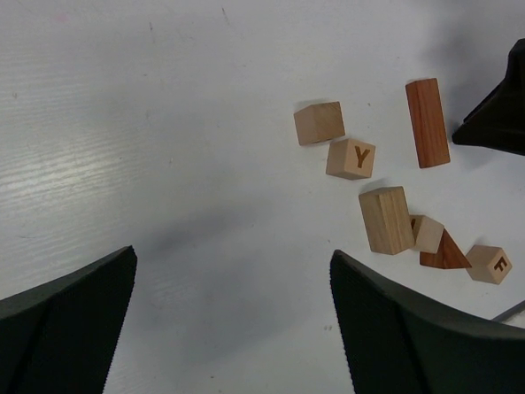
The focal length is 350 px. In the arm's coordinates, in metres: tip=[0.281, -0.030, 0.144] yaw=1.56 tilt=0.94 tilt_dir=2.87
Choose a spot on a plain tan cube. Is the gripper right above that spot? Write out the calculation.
Plain tan cube: pixel (318, 123)
Going straight down, the gripper lands at: (181, 238)
Error right in the image ≈ 0.108 m
Error up in the image ≈ 0.097 m
Image right, in the arm's axes = (cos(yaw), sin(yaw)) = (cos(1.56), sin(1.56)) = (0.011, 1.000)
Image up, in the arm's axes = (-sin(yaw), cos(yaw)) = (-1.000, 0.011)
Move = error right · image right + error up · image up = 0.108 · (0.011, 1.000) + 0.097 · (-1.000, 0.011) = (-0.096, 0.109) m
New position = tip + move = (0.281, -0.030) + (-0.096, 0.109) = (0.185, 0.079) m
Length of the move = √((-0.096)² + 0.109²) = 0.145 m
Lined up (within 0.02 m)? 0.145 ≥ 0.02, so no
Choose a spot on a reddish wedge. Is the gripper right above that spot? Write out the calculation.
Reddish wedge: pixel (445, 255)
Going straight down, the gripper lands at: (181, 238)
Error right in the image ≈ 0.261 m
Error up in the image ≈ -0.017 m
Image right, in the arm's axes = (cos(yaw), sin(yaw)) = (cos(1.56), sin(1.56)) = (0.011, 1.000)
Image up, in the arm's axes = (-sin(yaw), cos(yaw)) = (-1.000, 0.011)
Move = error right · image right + error up · image up = 0.261 · (0.011, 1.000) + (-0.017) · (-1.000, 0.011) = (0.020, 0.261) m
New position = tip + move = (0.281, -0.030) + (0.020, 0.261) = (0.301, 0.231) m
Length of the move = √(0.020² + 0.261²) = 0.262 m
Lined up (within 0.02 m)? 0.262 ≥ 0.02, so no
